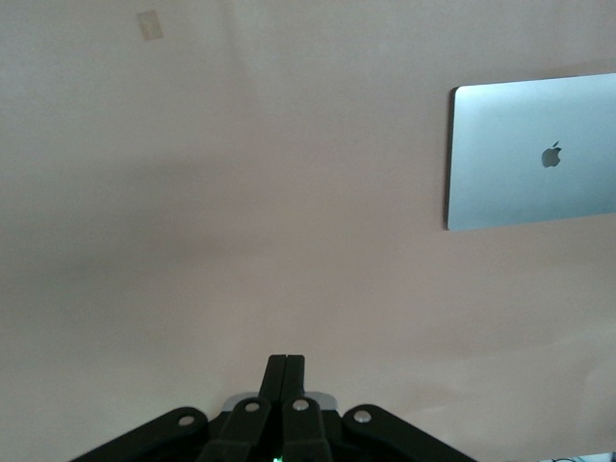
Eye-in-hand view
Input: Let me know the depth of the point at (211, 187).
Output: 51.9 cm.
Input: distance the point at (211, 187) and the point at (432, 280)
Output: 37.9 cm.
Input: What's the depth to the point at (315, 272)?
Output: 58.5 cm.
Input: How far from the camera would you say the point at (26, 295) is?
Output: 55.0 cm.
